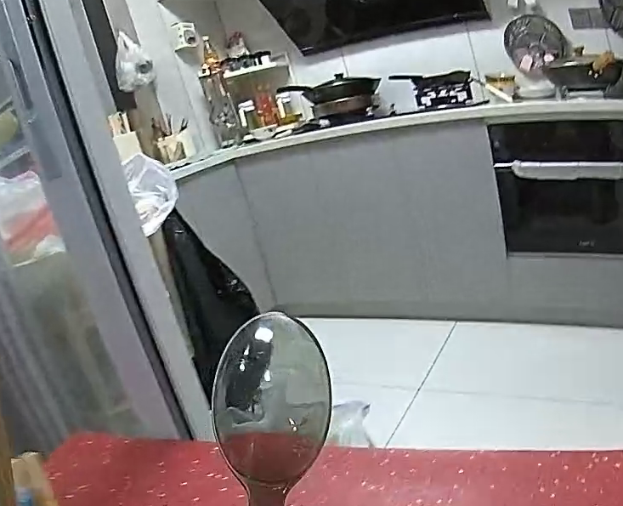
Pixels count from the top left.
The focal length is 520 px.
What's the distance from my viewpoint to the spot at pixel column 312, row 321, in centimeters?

The spot at pixel column 312, row 321 sits about 218.9 centimeters away.

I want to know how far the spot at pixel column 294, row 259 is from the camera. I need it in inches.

Around 85.8 inches.

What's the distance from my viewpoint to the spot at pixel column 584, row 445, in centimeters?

Around 113.9 centimeters.

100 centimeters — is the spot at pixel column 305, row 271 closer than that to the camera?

No.

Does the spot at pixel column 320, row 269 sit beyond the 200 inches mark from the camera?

No.

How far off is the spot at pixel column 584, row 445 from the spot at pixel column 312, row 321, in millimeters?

It comes to 1275 millimeters.

